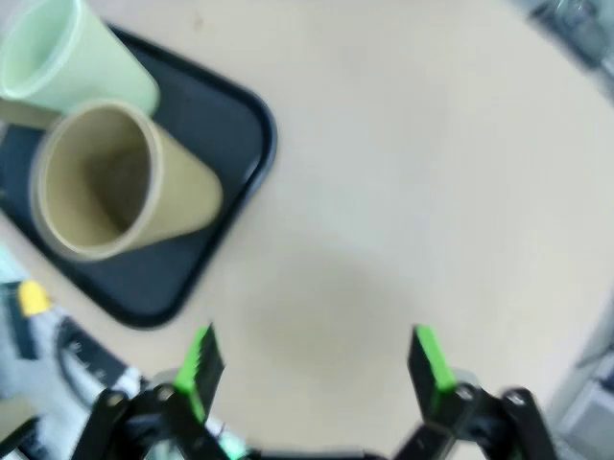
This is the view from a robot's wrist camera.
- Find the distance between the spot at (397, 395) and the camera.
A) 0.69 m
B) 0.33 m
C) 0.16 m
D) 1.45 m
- B
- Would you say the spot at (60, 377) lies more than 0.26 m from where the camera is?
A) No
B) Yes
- B
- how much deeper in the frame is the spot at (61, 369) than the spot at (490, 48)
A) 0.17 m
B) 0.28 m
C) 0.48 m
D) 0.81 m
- A
